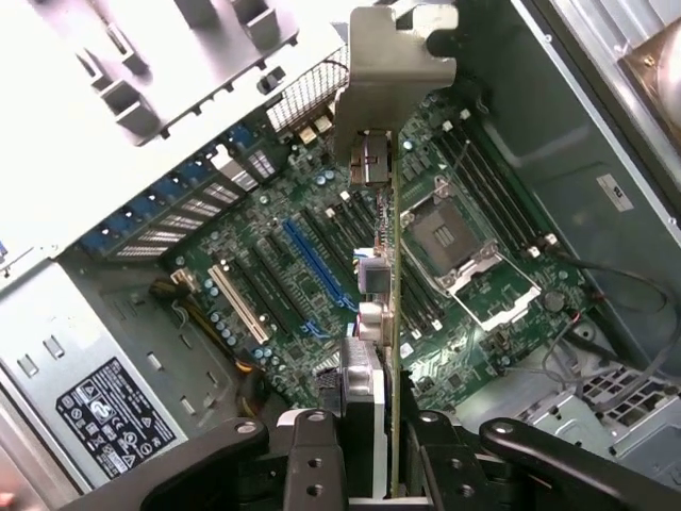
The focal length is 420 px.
estimated depth of the surface at [370, 424] (inches) = 4.6
deeper object, the surface at [649, 250] vs the surface at [29, 79] = surface at [29, 79]
estimated depth of the surface at [32, 180] (inches) = 16.5
the surface at [519, 36] distance from viewpoint (inches) = 10.7
depth at the surface at [410, 165] (inches) = 15.9
sensor-to-surface at [306, 142] distance (inches) = 15.3
